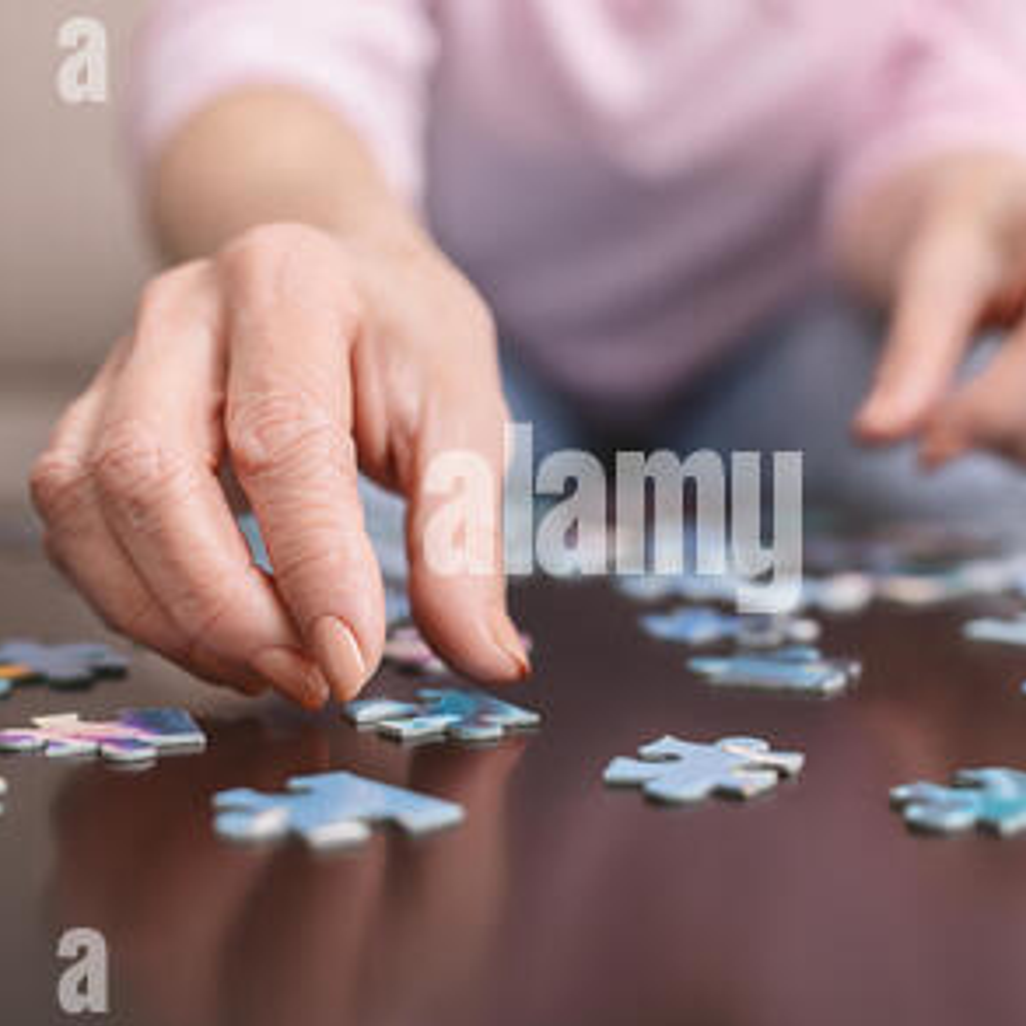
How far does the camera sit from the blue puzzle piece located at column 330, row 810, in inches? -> It's roughly 9.9 in from the lens.
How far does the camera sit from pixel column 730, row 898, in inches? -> It's roughly 9.4 in from the lens.
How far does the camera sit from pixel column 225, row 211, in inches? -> It's roughly 14.8 in from the lens.
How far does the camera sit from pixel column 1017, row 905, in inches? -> It's roughly 9.3 in from the lens.
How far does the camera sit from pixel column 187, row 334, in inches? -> It's roughly 11.9 in from the lens.
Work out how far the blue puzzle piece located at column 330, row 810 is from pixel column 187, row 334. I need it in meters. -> It's about 0.077 m.
